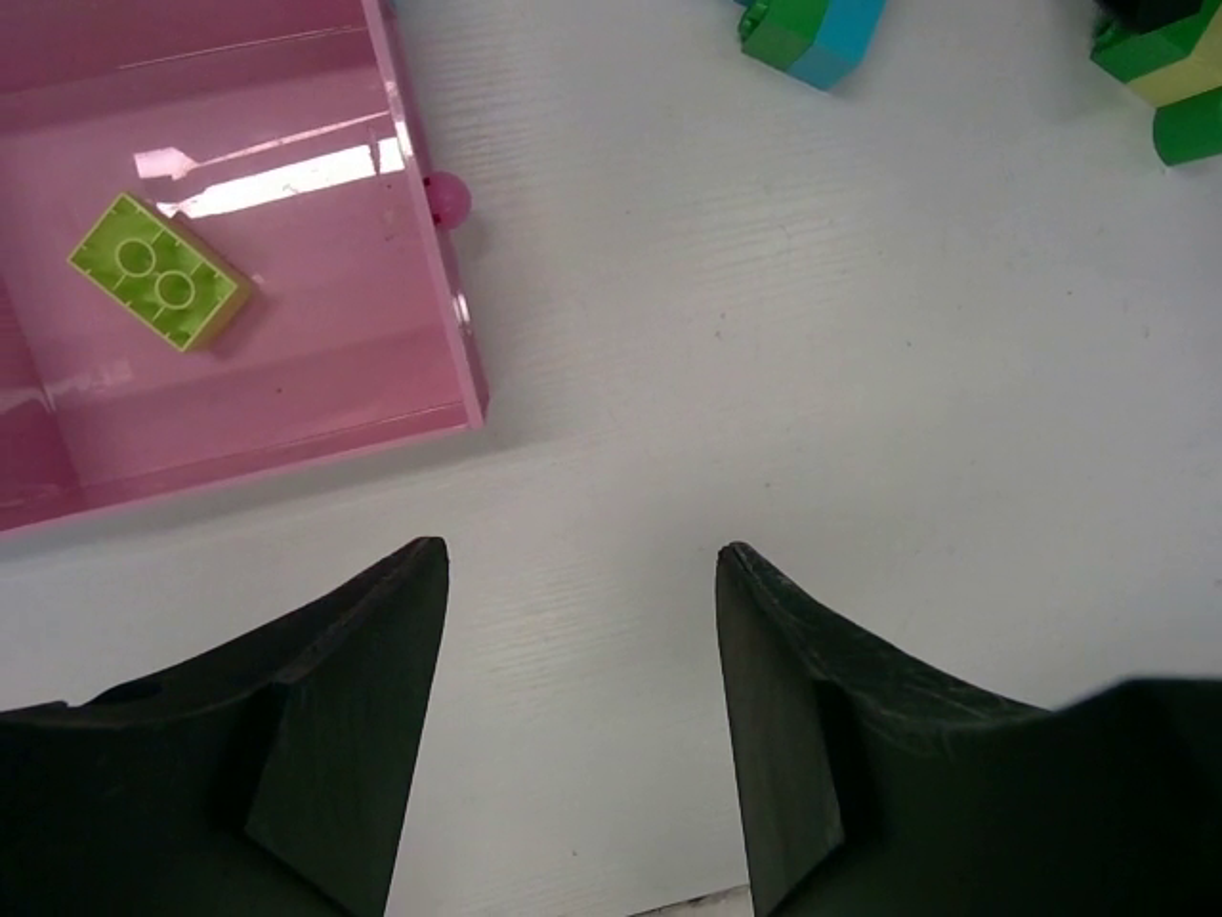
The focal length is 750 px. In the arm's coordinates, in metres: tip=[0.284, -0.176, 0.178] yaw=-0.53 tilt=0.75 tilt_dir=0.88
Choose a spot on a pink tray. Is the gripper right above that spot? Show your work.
Pink tray: at (346, 358)
Going straight down, the gripper lands at: (534, 455)
Offset right in the picture: about -0.072 m
Offset up in the picture: about 0.039 m
Picture right, in the arm's axes = (cos(yaw), sin(yaw)) = (cos(-0.53), sin(-0.53)) = (0.863, -0.506)
Picture up, in the arm's axes = (-sin(yaw), cos(yaw)) = (0.506, 0.863)
Move = offset right * picture right + offset up * picture up = -0.072 * (0.863, -0.506) + 0.039 * (0.506, 0.863) = (-0.042, 0.070) m
Target = tip + move = (0.284, -0.176) + (-0.042, 0.070) = (0.242, -0.106) m
Distance to move = sqrt((-0.042)^2 + 0.070^2) = 0.082 m
Lined up (within 0.02 m)? 0.082 >= 0.02, so no
